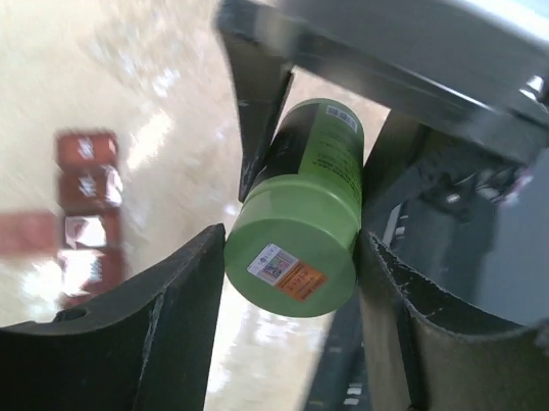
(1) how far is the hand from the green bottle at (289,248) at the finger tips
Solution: 12mm
